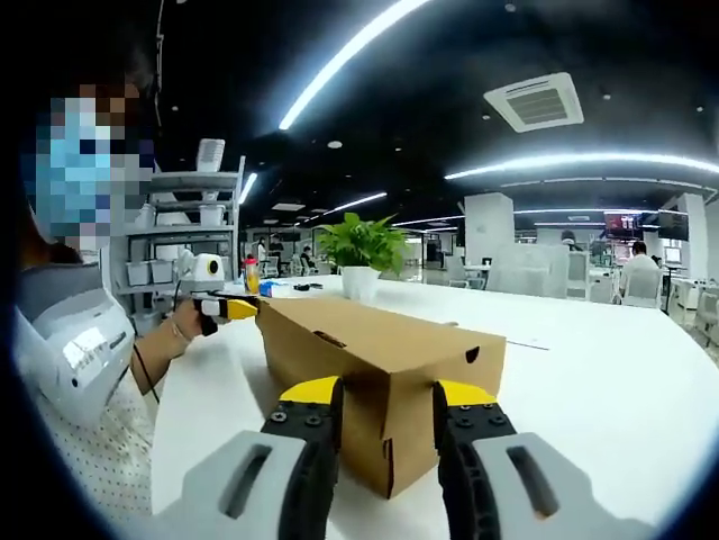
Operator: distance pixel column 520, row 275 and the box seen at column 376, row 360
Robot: 47.5 inches
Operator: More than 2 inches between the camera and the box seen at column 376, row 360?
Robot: Yes
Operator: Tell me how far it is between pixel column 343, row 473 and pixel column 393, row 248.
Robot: 31.6 inches
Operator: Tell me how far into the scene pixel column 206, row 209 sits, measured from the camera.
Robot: 79.2 inches
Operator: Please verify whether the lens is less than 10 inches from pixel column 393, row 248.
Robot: No
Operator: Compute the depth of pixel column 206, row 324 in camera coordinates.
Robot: 11.8 inches
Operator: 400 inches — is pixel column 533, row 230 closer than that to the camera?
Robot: Yes
